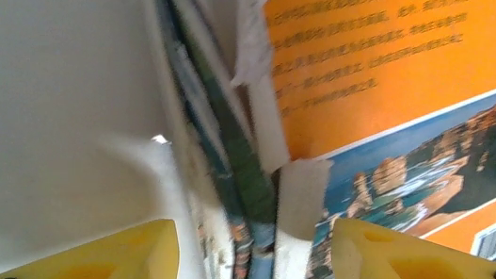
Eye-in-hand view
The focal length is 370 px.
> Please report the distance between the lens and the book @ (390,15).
approx. 87 mm
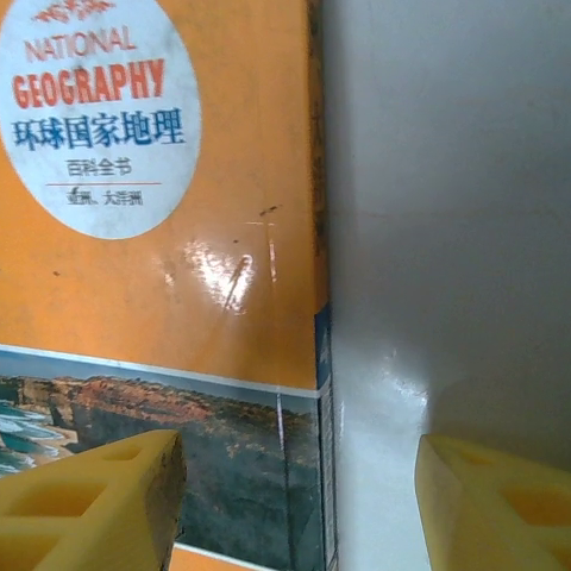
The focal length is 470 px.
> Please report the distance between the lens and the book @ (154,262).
approx. 97 mm
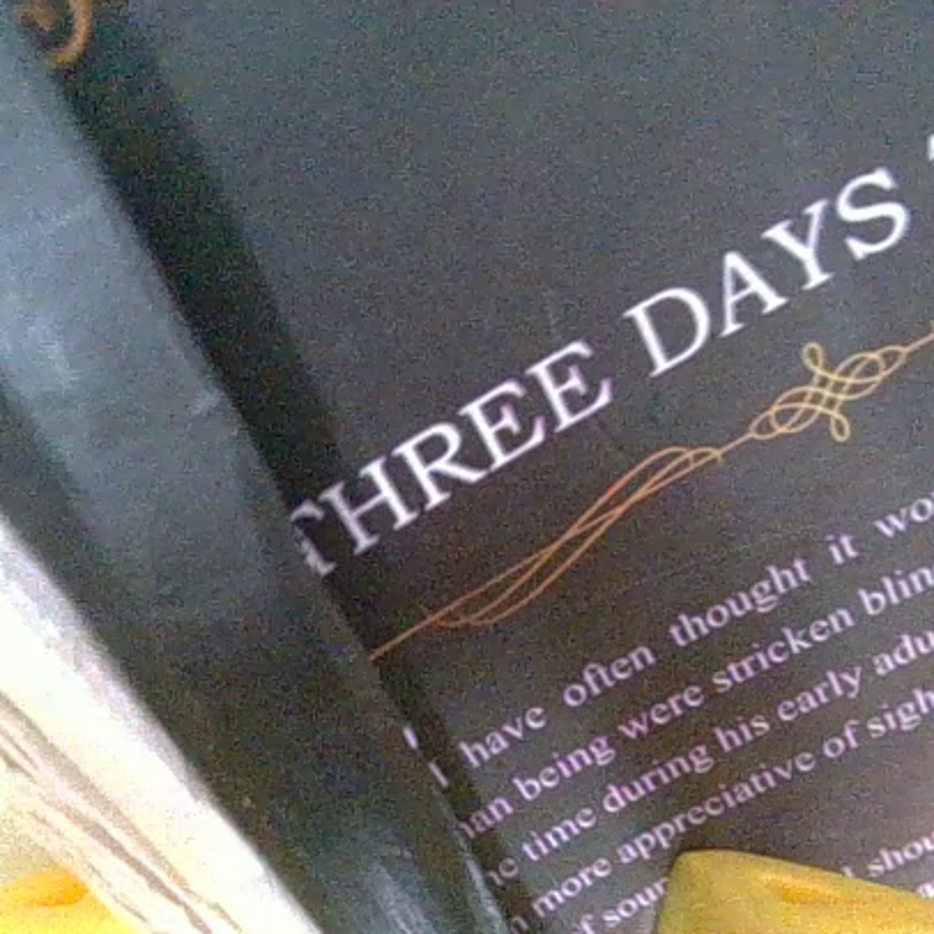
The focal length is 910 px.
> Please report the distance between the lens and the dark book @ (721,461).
approx. 65 mm
